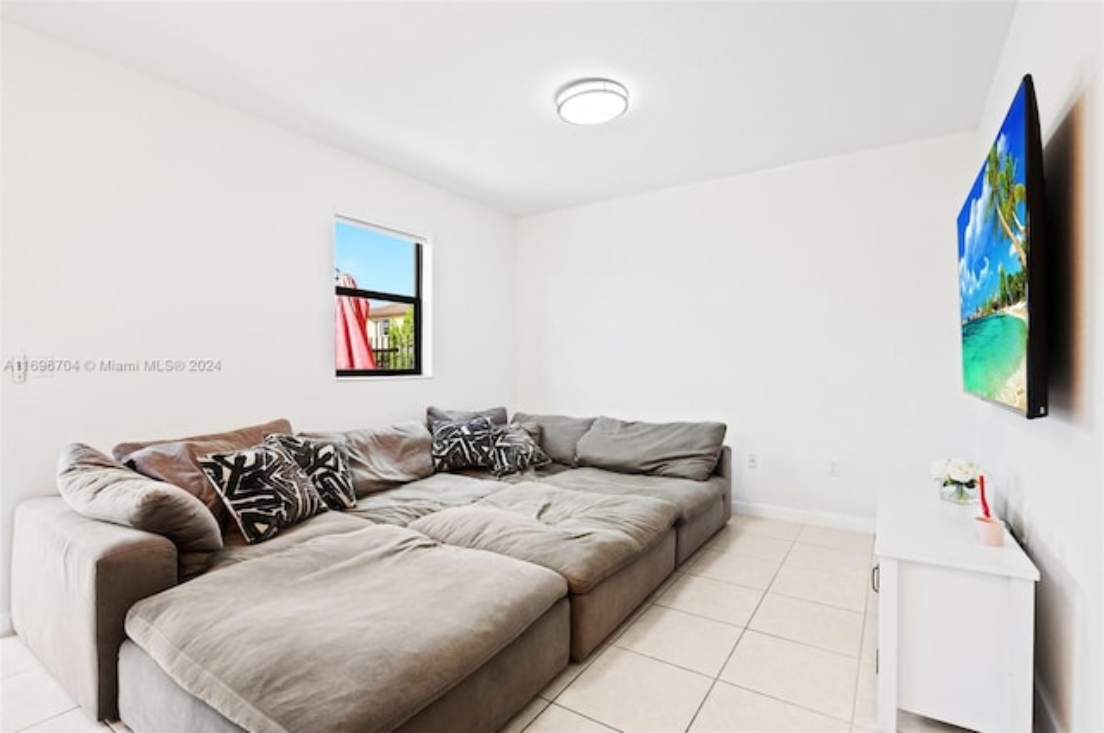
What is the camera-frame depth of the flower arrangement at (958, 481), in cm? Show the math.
Edge pixels: (932, 473), (979, 473)
Physical size across the view ≈ 19.1 cm
Size in the image = 979 - 932 = 47 px
Focal length ≈ 530 px
Distance = focal length × physical size / size in the image = 530 × 19.1 / 47 = 215.4 cm
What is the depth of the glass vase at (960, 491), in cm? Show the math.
Edge pixels: (939, 490), (977, 496)
Physical size across the view ≈ 15.6 cm
Size in the image = √((977 - 939)² + (496 - 490)²) = 38 px
Distance = focal length × physical size / size in the image = 530 × 15.6 / 38 = 217.6 cm
